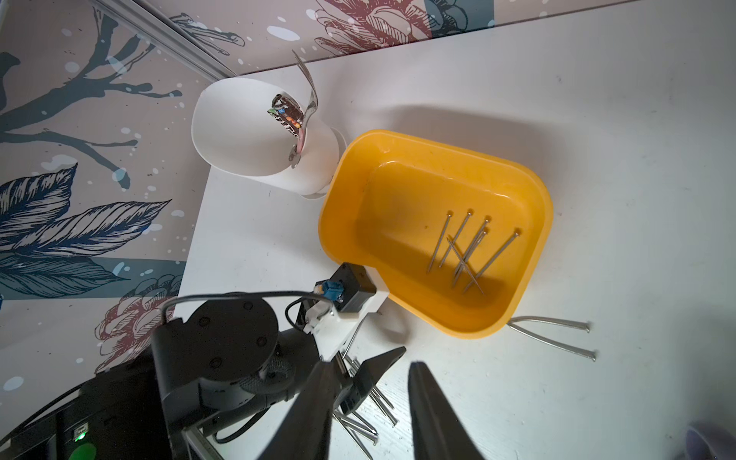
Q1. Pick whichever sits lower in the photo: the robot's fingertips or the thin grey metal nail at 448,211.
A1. The robot's fingertips.

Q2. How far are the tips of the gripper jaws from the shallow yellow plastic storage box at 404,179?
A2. 0.290 m.

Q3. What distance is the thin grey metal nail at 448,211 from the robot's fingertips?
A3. 0.258 m.

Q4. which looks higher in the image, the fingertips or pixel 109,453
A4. The fingertips.

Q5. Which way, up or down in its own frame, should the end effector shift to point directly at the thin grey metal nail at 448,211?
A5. Down.

